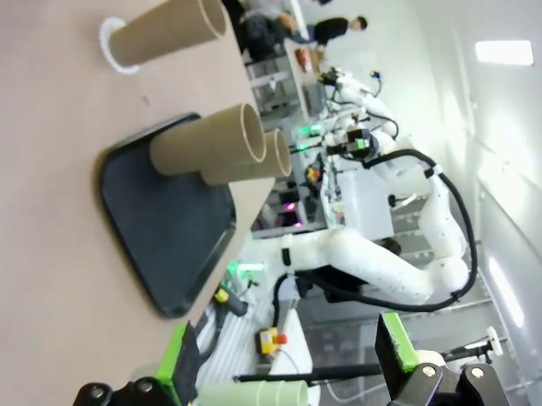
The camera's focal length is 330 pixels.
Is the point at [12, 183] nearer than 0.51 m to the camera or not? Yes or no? yes
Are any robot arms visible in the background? Yes, white ones.
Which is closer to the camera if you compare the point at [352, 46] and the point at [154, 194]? the point at [154, 194]
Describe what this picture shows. A sideways view from a gripper shows a table with brown cups and a dark tray, with white robot arms and people in a bright room behind it.
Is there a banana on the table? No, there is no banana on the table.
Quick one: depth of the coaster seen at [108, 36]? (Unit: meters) about 0.41 m
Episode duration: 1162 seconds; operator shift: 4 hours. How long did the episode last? 1162 seconds
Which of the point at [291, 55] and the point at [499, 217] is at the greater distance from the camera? the point at [499, 217]
